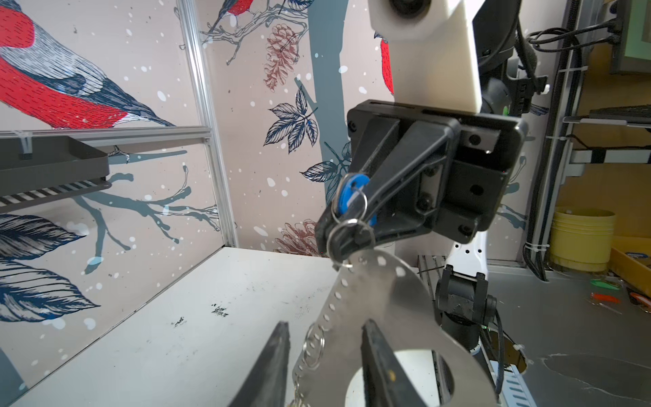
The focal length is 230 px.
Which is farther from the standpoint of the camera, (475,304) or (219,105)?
(219,105)

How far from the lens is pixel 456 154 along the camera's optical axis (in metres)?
0.13

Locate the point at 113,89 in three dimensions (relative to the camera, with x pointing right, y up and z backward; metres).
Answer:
(-0.527, 0.254, -0.572)

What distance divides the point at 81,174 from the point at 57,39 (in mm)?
315

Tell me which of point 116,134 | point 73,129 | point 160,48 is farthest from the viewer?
point 160,48

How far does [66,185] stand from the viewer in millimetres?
391

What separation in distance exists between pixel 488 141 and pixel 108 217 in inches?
30.46

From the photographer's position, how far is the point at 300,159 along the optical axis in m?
0.76

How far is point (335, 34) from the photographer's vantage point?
2.029ft

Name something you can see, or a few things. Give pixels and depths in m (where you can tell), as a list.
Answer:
- blue-tagged key (348, 197): 0.112 m
- keyring (350, 242)

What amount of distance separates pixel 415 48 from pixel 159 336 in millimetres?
679

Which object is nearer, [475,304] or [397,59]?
[397,59]

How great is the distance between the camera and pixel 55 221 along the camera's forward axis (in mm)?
484

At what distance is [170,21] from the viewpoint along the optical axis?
2.296 feet

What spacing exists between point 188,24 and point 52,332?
832 mm

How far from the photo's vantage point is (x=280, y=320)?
0.53 metres

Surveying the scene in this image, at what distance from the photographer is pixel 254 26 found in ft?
2.23

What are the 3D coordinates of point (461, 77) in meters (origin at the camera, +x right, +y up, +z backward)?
(0.071, 0.058, -0.117)
